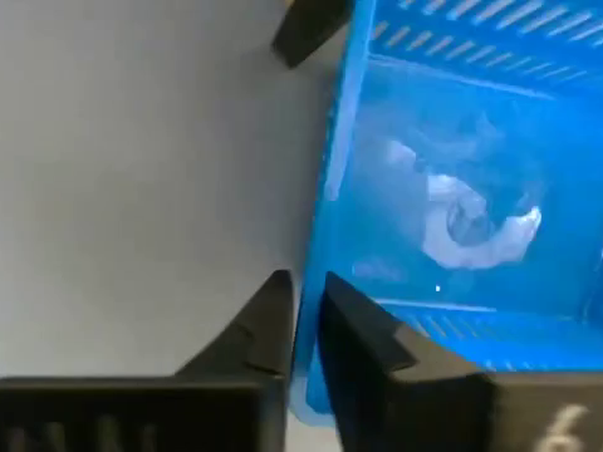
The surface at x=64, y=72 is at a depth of 15 cm.
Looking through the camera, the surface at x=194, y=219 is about 17 cm away.
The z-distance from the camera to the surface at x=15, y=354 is 16 cm.
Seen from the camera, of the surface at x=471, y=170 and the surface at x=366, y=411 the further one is the surface at x=471, y=170.
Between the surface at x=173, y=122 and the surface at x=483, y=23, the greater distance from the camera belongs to the surface at x=173, y=122.
